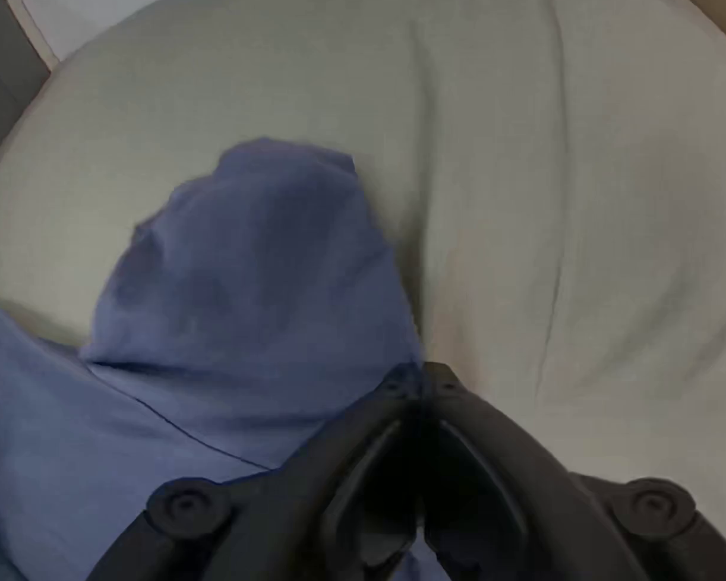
Who is nearer to the camera, the spot at pixel (x=675, y=414) or the spot at pixel (x=443, y=9)? Answer: spot at pixel (x=675, y=414)
Between the spot at pixel (x=566, y=423) and the spot at pixel (x=513, y=502), which is nearer the lens? Answer: spot at pixel (x=513, y=502)
please estimate depth for the spot at pixel (x=495, y=362)
Give it in cm. Leave out the unit. Answer: 13.1
is the camera less than 20 cm away from the spot at pixel (x=157, y=79) Answer: Nope
